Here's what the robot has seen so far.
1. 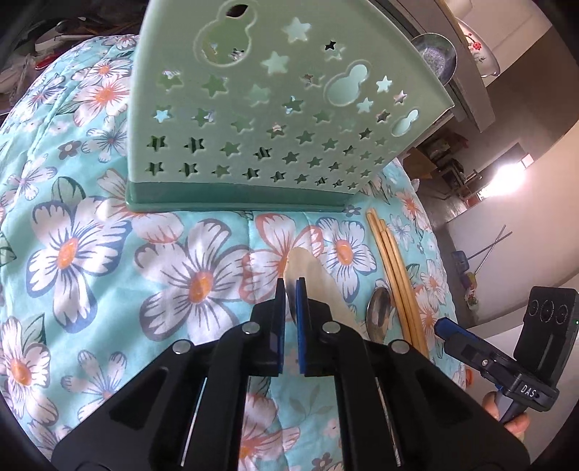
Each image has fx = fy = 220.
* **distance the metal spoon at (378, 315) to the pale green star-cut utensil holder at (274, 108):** 166 millimetres
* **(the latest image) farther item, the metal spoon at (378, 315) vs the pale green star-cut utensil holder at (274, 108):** the metal spoon
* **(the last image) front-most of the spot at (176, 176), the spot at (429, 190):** the spot at (176, 176)
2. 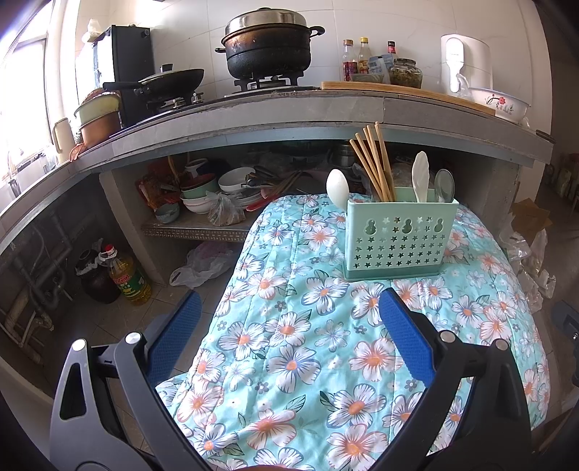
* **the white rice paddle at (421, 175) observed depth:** 304 millimetres
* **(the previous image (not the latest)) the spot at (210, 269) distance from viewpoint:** 115 millimetres
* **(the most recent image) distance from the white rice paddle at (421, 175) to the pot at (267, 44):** 528 millimetres
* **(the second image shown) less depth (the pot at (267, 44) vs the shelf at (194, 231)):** the pot
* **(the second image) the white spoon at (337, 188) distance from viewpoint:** 321 millimetres
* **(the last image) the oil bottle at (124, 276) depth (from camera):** 817 millimetres
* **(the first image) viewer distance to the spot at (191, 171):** 107 millimetres
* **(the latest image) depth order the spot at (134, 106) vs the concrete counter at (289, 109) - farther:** the spot at (134, 106)
